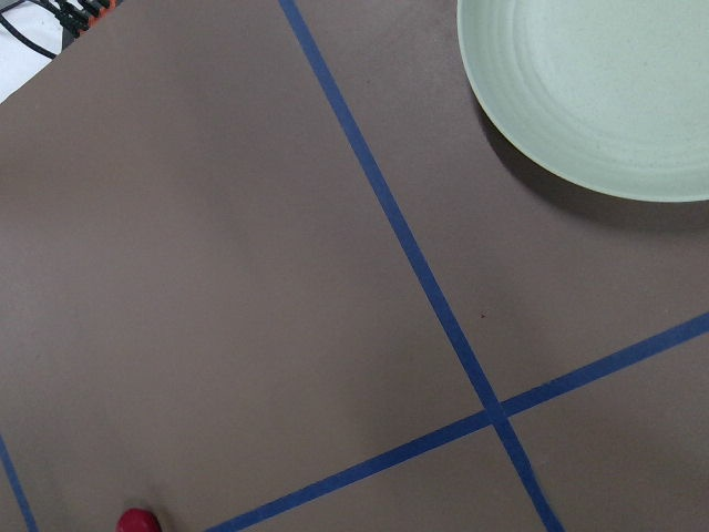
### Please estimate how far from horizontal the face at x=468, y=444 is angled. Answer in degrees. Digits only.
0

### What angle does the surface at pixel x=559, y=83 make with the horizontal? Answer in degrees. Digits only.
7

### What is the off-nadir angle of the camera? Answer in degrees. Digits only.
17

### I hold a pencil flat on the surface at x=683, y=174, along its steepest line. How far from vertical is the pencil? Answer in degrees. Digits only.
55

